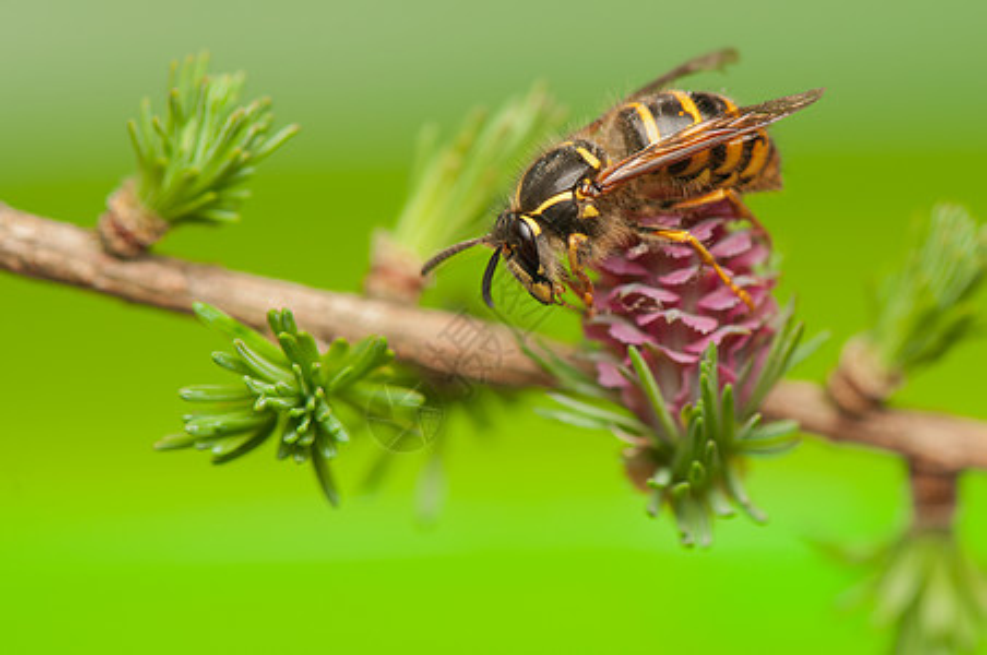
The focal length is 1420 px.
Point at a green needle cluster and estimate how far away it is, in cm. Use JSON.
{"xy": [693, 435], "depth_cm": 6.8}
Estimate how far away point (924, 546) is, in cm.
8.3
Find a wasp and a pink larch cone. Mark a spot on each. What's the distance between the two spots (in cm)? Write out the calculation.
Wasp: pixel (632, 182), depth ~ 7.2 cm
Pink larch cone: pixel (684, 306), depth ~ 7.1 cm
Offset in the image plane ~ 0.7 cm
Depth offset = 7.2 - 7.1 = 0.1 cm
Distance = sqrt(offset in the image plane**2 + depth offset**2) = sqrt(0.7**2 + 0.1**2) = 0.7 cm
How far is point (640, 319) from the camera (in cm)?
7.0
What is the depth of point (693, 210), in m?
0.072
